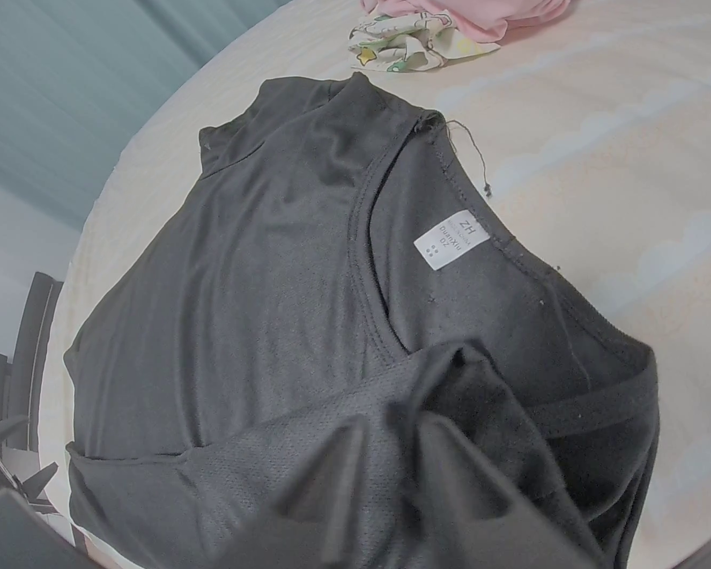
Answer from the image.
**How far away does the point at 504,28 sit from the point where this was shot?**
14.0 cm

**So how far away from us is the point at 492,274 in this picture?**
11.1 cm

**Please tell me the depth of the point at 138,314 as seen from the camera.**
25.3 cm

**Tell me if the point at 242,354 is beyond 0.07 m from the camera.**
yes

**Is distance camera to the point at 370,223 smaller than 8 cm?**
no

